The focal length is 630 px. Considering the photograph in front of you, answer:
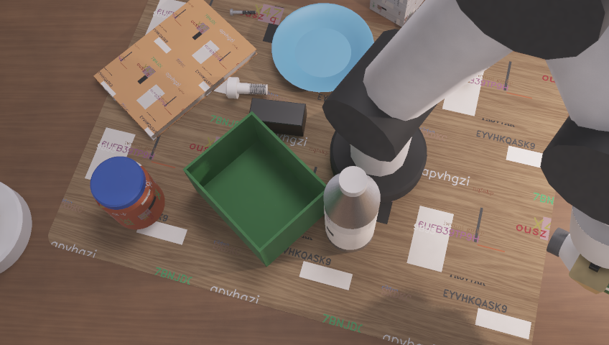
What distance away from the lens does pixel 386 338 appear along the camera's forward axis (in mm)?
791

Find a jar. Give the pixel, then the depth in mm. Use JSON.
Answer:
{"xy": [127, 192], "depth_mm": 768}

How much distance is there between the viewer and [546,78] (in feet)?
2.97

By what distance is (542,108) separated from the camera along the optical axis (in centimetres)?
88.9

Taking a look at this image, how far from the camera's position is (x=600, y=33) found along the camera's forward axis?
0.34m

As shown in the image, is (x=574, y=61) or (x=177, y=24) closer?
(x=574, y=61)

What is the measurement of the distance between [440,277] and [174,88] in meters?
0.46

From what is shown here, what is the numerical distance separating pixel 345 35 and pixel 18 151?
1.651ft

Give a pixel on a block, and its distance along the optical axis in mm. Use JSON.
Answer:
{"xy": [281, 116], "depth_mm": 865}

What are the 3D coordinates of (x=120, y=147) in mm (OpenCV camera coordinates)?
(-262, -35, 900)

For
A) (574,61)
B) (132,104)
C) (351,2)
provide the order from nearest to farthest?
(574,61)
(132,104)
(351,2)

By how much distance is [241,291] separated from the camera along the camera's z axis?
0.82 metres

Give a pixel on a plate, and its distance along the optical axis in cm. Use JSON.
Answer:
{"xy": [319, 45], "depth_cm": 93.8}

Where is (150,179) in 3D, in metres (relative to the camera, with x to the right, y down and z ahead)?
(-0.195, 0.009, 0.800)

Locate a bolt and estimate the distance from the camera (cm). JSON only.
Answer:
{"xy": [243, 88], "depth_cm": 89.9}

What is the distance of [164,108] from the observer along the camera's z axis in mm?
903

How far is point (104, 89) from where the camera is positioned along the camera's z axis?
0.94 meters

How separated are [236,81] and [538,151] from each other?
429mm

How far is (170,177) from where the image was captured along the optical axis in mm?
880

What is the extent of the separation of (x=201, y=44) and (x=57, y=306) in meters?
0.42

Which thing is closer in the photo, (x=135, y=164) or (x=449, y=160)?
(x=135, y=164)
